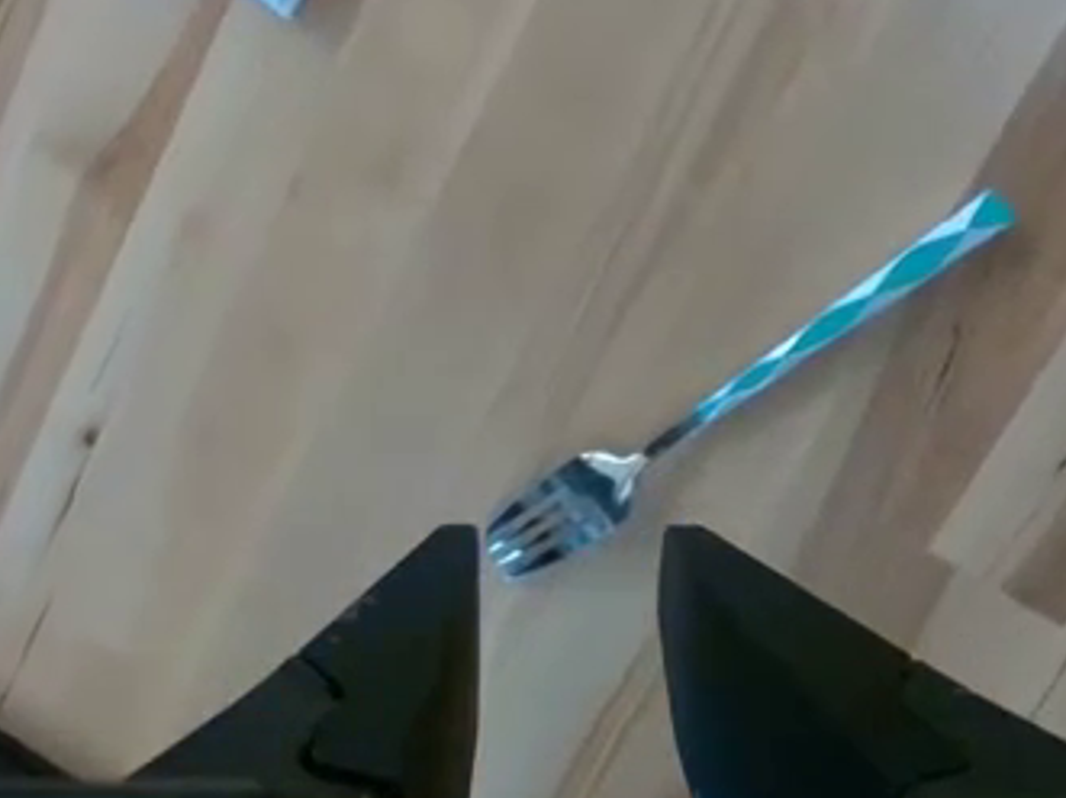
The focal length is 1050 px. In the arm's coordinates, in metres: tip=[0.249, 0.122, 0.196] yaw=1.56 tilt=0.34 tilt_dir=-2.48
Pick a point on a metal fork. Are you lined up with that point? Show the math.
Metal fork: pixel (816, 336)
Where the gripper would land: (682, 405)
Offset right in the picture ≈ 0.038 m
Offset up in the picture ≈ 0.021 m
Picture right, in the arm's axes = (cos(yaw), sin(yaw)) = (cos(1.56), sin(1.56)) = (0.011, 1.000)
Picture up, in the arm's axes = (-sin(yaw), cos(yaw)) = (-1.000, 0.011)
Move = offset right * picture right + offset up * picture up = 0.038 * (0.011, 1.000) + 0.021 * (-1.000, 0.011) = (-0.021, 0.038) m
Goal = tip + move = (0.249, 0.122) + (-0.021, 0.038) = (0.228, 0.160) m
Length of the move = sqrt((-0.021)^2 + 0.038^2) = 0.043 m
Lined up (within 0.02 m)? 0.043 >= 0.02, so no
